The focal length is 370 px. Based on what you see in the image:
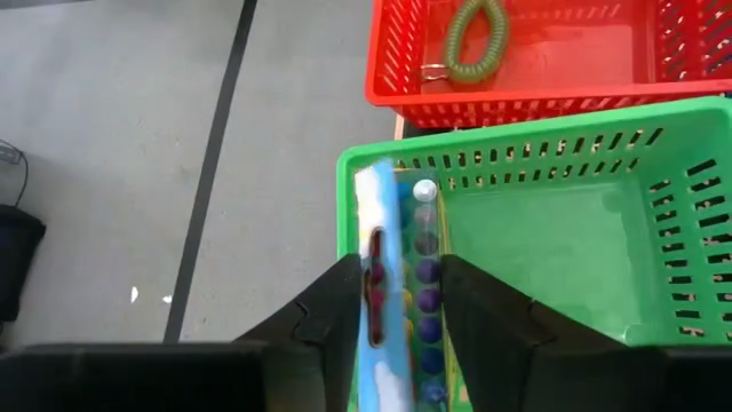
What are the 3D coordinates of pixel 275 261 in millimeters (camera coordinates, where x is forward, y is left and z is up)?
(1315, 333, -185)

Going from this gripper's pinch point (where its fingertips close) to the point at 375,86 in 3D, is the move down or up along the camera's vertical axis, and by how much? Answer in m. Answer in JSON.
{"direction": "up", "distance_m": 0.078}

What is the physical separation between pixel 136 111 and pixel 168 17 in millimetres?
488

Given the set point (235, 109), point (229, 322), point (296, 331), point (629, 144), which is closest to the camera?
point (296, 331)

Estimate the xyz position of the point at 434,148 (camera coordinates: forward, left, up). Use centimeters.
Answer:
(16.9, -3.0, 2.8)

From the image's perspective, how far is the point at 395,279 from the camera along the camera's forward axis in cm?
9.9

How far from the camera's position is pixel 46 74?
1.97m

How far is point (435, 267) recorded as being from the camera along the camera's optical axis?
0.10 metres

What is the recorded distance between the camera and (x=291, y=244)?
131.0 cm

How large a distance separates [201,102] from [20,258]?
109.1cm

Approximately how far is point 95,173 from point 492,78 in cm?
199.3

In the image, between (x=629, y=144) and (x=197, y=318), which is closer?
(x=629, y=144)

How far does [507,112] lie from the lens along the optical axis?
178 millimetres

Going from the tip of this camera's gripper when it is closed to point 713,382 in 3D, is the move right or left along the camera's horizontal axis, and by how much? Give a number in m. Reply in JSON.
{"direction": "right", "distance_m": 0.023}

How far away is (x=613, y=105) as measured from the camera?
14.8 centimetres

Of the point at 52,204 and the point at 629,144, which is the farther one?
the point at 52,204

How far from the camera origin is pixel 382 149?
17.3 centimetres

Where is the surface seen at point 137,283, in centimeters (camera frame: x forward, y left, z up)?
(148.5, 93.4, -29.8)

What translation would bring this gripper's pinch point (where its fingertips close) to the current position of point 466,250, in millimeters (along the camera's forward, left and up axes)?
(91, -42, -3)

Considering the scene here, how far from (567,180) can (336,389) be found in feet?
0.55

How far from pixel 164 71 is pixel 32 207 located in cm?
93.0

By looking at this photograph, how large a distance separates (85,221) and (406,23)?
1941 mm

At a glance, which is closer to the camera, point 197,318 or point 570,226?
point 570,226

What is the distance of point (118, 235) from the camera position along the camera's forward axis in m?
1.57

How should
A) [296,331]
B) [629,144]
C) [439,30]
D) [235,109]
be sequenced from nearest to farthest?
[296,331]
[629,144]
[439,30]
[235,109]

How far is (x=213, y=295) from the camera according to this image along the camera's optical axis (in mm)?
1364

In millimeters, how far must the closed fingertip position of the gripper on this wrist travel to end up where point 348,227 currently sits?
61
